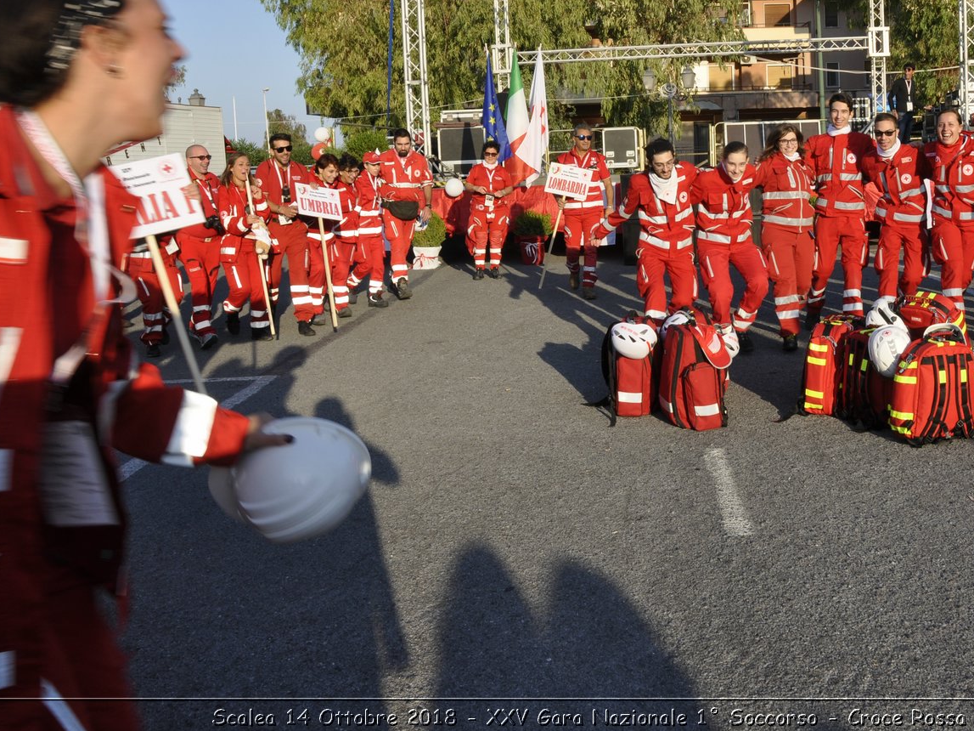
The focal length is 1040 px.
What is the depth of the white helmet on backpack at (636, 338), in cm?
721.5
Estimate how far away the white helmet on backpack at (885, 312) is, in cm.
721.1
